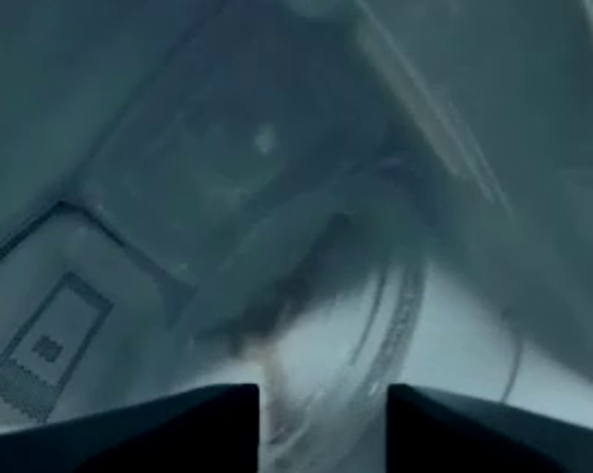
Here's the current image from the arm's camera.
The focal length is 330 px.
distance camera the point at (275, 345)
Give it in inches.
Its depth is about 7.5 inches.
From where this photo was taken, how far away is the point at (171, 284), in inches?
It's roughly 13.8 inches from the lens.
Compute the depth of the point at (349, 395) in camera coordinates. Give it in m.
It's roughly 0.132 meters from the lens.
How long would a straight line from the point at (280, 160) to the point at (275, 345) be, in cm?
It comes to 17.5 centimeters.
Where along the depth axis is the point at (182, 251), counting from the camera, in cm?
Depth: 35.2 centimeters.
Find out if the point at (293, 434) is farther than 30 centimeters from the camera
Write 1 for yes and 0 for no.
0
